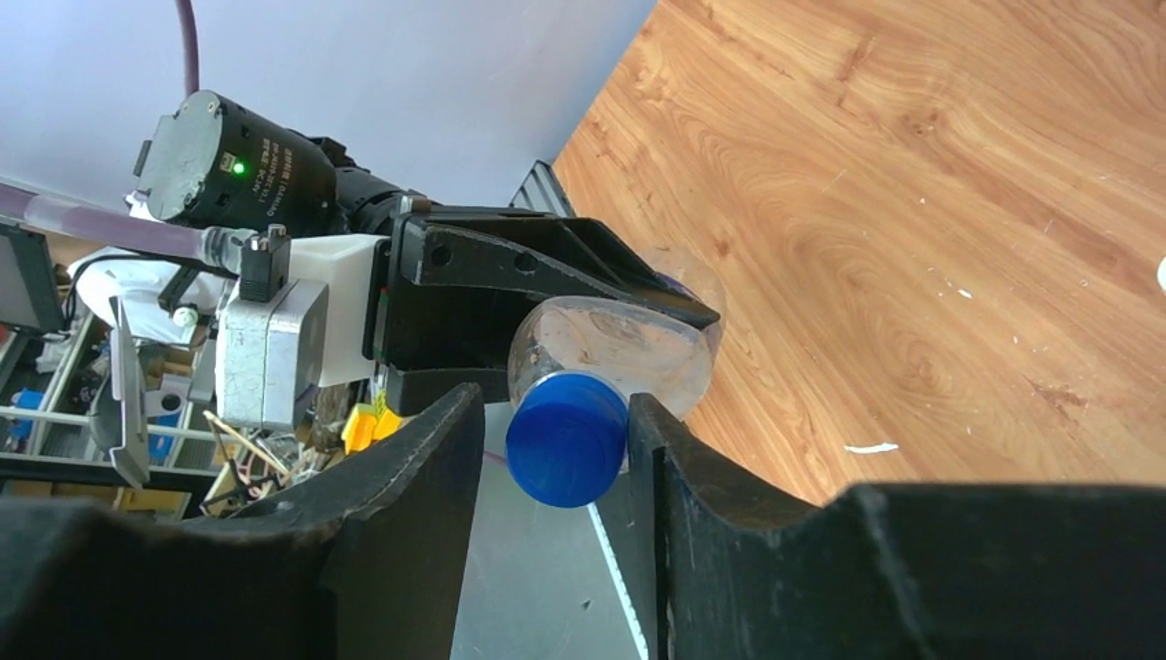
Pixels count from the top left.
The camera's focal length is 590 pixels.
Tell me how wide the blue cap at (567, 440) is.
2.8 centimetres

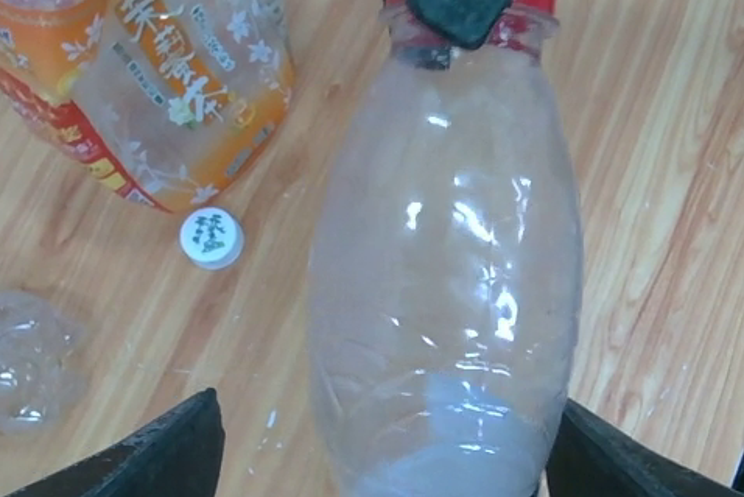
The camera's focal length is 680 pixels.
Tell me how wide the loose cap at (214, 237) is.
3.2 centimetres

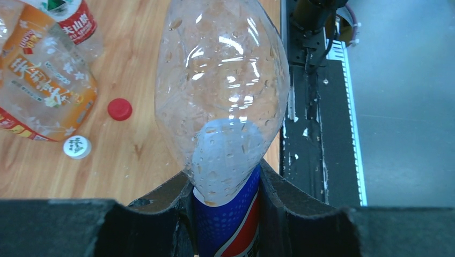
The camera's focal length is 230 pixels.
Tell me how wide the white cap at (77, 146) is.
3.0 centimetres

